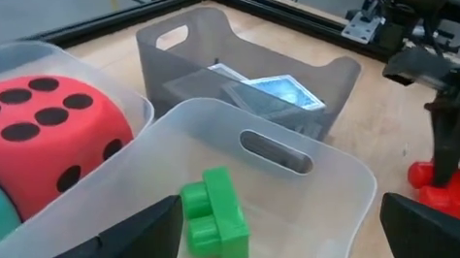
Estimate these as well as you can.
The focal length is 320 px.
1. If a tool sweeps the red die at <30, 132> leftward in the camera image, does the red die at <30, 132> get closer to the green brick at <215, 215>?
no
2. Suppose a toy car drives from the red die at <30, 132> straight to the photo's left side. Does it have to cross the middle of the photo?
no
